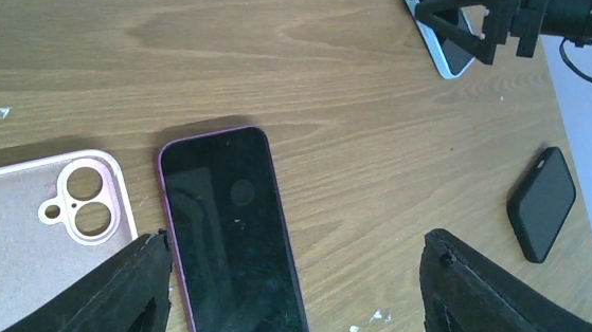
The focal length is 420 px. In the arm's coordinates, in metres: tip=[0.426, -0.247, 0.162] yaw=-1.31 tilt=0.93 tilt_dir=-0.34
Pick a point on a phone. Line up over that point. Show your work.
Phone: at (245, 308)
Spot straight below the gripper: (122, 243)
Offset right in the image ≈ 0.069 m
Offset up in the image ≈ -0.037 m
Image right, in the arm's axes = (cos(yaw), sin(yaw)) = (cos(-1.31), sin(-1.31)) = (0.258, -0.966)
Image up, in the arm's axes = (-sin(yaw), cos(yaw)) = (0.966, 0.258)
Move = offset right · image right + offset up · image up = 0.069 · (0.258, -0.966) + (-0.037) · (0.966, 0.258) = (-0.018, -0.076) m
Target = tip + move = (0.426, -0.247) + (-0.018, -0.076) = (0.408, -0.323) m
Length of the move = √((-0.018)² + (-0.076)²) = 0.078 m
Lined up before the move (within 0.02 m)? 0.078 ≥ 0.02, so no
